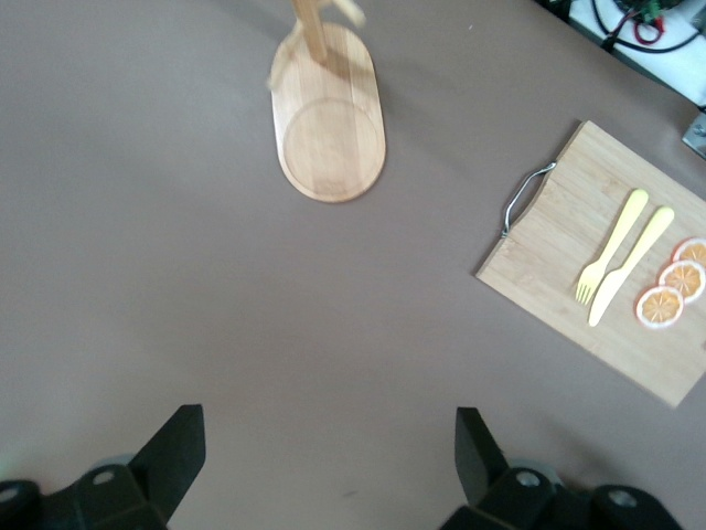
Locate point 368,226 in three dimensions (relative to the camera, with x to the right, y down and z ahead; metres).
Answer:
(0.016, -0.057, 0.566)

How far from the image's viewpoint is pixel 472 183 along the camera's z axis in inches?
21.96

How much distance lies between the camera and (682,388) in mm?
575

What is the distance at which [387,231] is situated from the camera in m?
0.567

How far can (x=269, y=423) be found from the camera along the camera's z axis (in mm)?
602

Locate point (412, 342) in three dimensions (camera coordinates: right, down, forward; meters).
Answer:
(0.076, 0.100, 0.585)

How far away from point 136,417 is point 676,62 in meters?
0.867

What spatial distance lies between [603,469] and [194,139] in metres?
0.727

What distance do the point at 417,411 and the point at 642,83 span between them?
1.701 ft

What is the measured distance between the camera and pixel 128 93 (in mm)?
548

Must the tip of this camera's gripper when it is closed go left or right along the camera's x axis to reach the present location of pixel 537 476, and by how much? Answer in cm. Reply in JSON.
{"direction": "right", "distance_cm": 5.5}

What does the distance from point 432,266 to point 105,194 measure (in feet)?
1.465

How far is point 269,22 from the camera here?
0.536 metres

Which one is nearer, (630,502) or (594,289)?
(630,502)

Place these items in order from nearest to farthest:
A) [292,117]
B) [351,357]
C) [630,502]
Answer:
[630,502], [292,117], [351,357]

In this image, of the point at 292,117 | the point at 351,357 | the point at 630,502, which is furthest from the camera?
the point at 351,357

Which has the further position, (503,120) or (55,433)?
(55,433)

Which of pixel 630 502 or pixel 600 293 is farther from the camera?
pixel 600 293

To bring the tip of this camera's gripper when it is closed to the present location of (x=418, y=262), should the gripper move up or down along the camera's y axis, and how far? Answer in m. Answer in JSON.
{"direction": "up", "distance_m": 0.072}

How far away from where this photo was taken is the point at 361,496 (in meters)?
0.614

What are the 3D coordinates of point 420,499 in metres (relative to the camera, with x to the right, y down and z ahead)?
(0.093, 0.332, 0.614)

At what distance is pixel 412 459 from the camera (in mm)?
606

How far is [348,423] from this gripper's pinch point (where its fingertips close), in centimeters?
46.2

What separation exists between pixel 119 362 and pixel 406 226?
439mm

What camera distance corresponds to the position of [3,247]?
22.62 inches

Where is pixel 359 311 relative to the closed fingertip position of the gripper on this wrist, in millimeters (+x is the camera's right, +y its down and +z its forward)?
(14, -5, 416)

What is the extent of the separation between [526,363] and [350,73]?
450 millimetres
